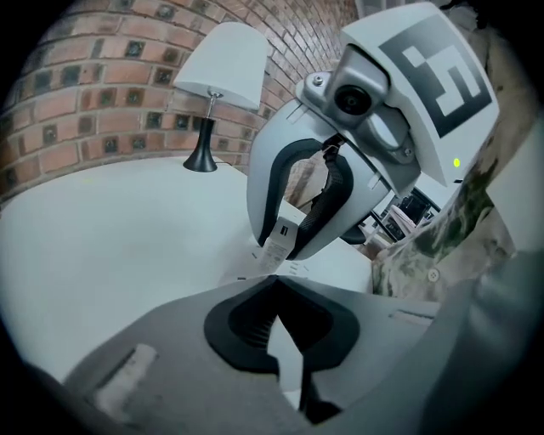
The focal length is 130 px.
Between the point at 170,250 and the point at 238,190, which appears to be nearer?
the point at 170,250

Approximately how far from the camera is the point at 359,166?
0.092 metres

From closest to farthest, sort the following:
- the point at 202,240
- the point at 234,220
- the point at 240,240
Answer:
the point at 202,240, the point at 240,240, the point at 234,220

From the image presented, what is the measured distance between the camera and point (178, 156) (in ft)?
1.063

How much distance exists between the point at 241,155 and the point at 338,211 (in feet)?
1.778

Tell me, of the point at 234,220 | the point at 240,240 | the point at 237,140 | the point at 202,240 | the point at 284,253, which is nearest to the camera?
the point at 284,253

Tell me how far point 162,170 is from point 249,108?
0.871ft

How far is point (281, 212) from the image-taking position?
272mm

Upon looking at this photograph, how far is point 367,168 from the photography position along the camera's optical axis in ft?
0.295

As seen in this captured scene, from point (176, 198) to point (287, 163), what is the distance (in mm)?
190

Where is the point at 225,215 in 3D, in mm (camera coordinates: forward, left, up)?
(197, 75, 1)

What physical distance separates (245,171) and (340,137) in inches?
22.67

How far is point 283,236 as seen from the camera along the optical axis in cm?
12.0

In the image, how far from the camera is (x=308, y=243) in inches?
4.58

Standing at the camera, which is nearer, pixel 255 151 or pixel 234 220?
pixel 255 151

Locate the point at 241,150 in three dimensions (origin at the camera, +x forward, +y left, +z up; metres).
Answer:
(0.518, 0.136, 0.285)

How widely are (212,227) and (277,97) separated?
634mm

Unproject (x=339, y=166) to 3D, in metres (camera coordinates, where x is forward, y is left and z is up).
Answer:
(0.096, -0.056, 0.041)

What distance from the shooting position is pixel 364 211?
0.099 m

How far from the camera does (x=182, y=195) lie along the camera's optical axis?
0.194 metres

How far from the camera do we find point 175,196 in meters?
0.185

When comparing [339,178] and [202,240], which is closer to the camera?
[339,178]

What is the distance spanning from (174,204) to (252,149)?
0.508 feet
